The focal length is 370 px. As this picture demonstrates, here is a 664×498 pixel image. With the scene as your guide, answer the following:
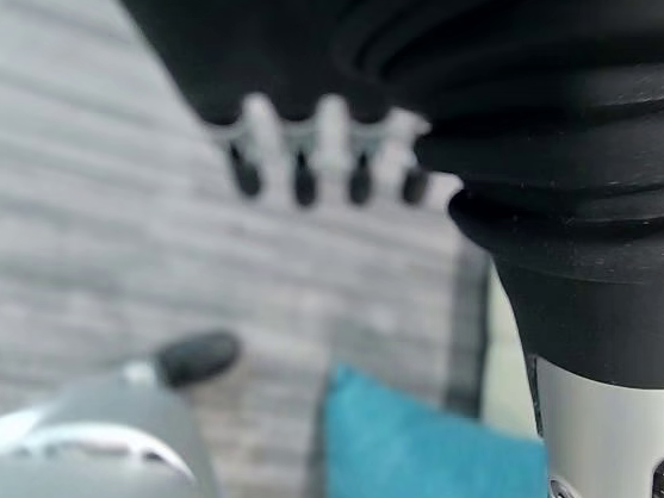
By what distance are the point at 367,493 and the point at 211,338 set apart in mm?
297

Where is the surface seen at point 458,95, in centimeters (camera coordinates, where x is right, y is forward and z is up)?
(2.3, 6.9, 2.8)

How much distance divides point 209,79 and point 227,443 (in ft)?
1.841

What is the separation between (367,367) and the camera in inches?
23.74

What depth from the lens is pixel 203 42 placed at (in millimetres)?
82

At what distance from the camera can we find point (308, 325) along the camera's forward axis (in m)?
0.590

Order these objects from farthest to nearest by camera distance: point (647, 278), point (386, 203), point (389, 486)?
point (386, 203) → point (389, 486) → point (647, 278)

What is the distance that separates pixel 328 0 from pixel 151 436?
8.97 inches

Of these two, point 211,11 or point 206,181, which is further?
point 206,181

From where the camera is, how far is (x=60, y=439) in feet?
0.622

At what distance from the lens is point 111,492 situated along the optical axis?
6.47 inches

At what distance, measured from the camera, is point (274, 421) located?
556 mm

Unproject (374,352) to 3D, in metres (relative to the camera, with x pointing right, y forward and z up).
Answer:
(0.072, 0.610, -0.172)

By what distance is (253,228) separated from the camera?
59.2 cm

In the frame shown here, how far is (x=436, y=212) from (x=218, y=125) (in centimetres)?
60.6

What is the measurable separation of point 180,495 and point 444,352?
53.7cm

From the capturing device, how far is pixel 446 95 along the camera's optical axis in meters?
0.070

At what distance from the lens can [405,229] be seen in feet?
2.162

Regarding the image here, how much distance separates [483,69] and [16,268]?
24.72 inches

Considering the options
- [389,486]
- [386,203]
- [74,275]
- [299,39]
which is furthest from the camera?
[386,203]

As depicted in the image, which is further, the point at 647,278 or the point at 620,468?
the point at 620,468

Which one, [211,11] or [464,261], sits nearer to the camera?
[211,11]

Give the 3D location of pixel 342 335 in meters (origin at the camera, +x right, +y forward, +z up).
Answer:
(0.018, 0.601, -0.142)
